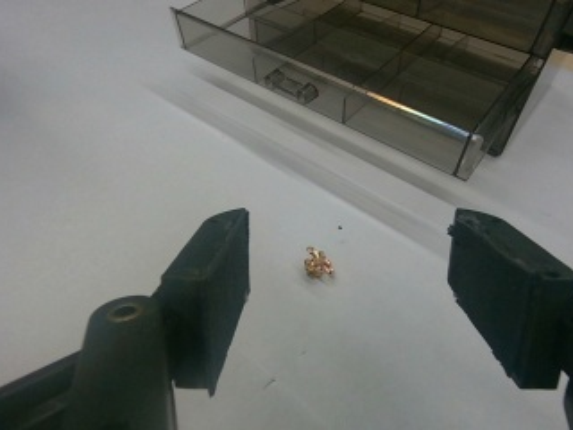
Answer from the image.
Input: Is a plain white table sheet in the frame? Answer yes or no.
Output: Yes
Input: So how far is the tiny coppery-gold metal trinket @ [319, 262] from the point at [385, 240] (millimetres)? Roughly is fine.
Output: 42 mm
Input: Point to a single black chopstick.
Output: I don't see a single black chopstick.
